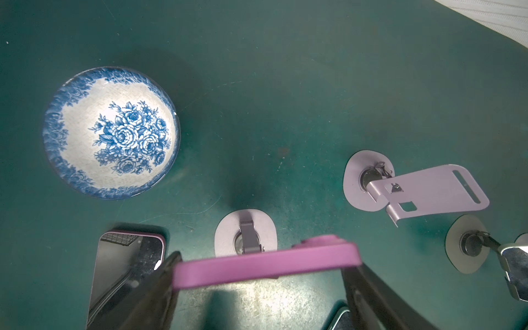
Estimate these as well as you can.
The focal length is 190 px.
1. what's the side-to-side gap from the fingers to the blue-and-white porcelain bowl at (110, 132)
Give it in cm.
Left: 17.2 centimeters.
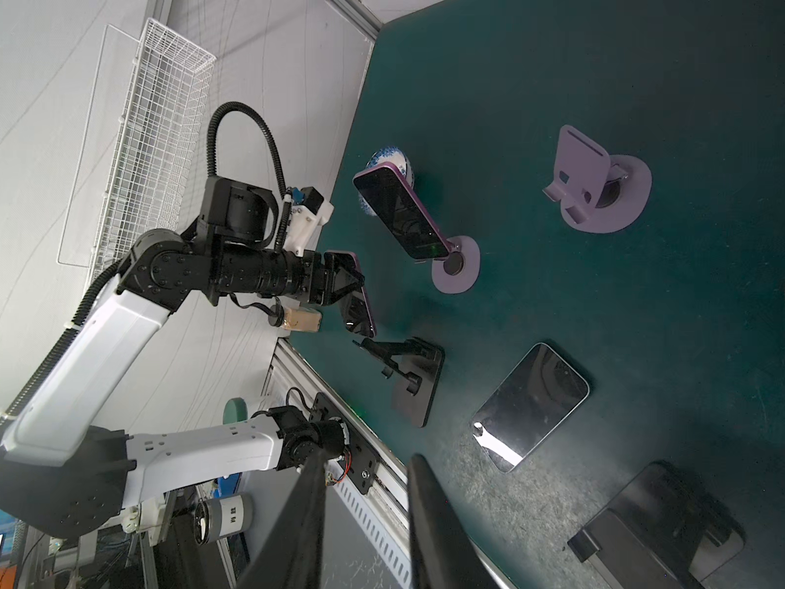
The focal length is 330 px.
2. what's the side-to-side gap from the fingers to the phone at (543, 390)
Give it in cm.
Right: 21.1 centimeters.
